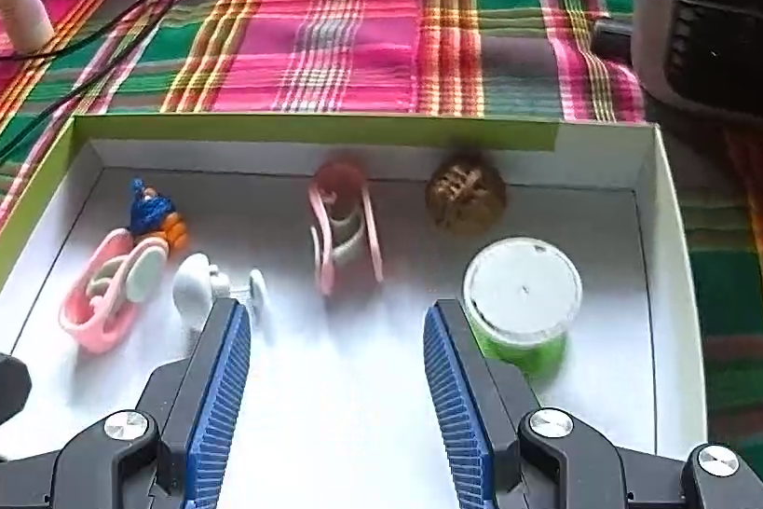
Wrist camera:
Would the centre of the photo get closer to the white lid if the white lid were nudged slightly rightward?
Answer:
no
Counting pixel rows from the top of the image, which of the white lid or the woven brown ball has the higher row index?
Answer:
the white lid
